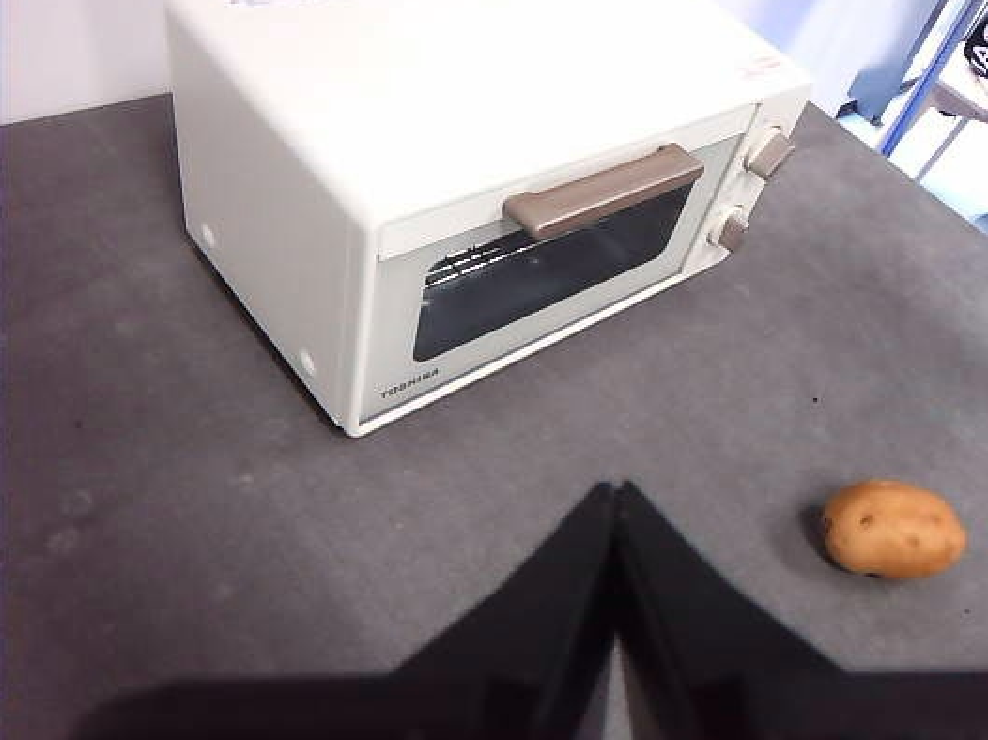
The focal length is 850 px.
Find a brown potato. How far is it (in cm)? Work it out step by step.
Position in the image: (893, 530)
Opposite edges: (821, 529), (966, 529)
Apparent span = 966 - 821 = 145 px
True span ≈ 9.5 cm
Depth = focal length · true span / apparent span = 850 · 9.5 / 145 = 55.7 cm
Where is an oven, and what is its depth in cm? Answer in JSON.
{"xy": [466, 55], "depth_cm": 49.3}
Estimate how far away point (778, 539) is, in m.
0.58
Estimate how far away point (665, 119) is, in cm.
50.8
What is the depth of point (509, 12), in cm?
53.9
